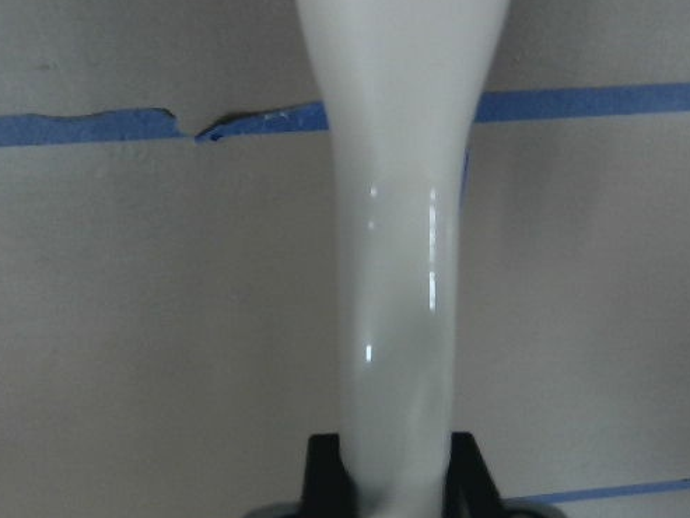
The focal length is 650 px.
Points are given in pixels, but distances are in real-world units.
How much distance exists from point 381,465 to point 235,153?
10.5 centimetres

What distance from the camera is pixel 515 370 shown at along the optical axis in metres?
0.279

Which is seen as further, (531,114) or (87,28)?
(531,114)

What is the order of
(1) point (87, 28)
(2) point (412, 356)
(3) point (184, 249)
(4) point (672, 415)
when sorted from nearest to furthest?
(2) point (412, 356) → (1) point (87, 28) → (3) point (184, 249) → (4) point (672, 415)

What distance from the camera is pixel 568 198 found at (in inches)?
8.63

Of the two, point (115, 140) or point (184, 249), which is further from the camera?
point (184, 249)

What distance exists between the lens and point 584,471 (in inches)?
13.42

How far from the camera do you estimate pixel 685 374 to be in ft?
0.963

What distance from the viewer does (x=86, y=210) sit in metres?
0.203

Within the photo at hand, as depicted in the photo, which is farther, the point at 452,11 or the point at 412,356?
the point at 412,356

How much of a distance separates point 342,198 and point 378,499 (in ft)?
0.202

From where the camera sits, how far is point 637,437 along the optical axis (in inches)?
12.75

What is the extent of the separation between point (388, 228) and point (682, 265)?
7.00 inches

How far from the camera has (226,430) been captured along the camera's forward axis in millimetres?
286

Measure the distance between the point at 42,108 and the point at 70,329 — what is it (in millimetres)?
90

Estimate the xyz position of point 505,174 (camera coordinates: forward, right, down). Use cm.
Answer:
(21.0, 5.2, -2.8)

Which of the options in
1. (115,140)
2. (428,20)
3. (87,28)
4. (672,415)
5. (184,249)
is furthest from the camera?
(672,415)

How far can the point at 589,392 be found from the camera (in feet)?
0.969

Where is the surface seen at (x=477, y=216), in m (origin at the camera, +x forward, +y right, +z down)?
(0.220, 0.045, -0.015)

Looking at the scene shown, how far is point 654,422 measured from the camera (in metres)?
0.317

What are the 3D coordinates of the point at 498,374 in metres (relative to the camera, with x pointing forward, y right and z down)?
(0.280, 0.066, 0.050)

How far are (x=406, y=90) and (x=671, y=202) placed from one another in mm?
157

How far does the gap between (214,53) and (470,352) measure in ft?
0.522
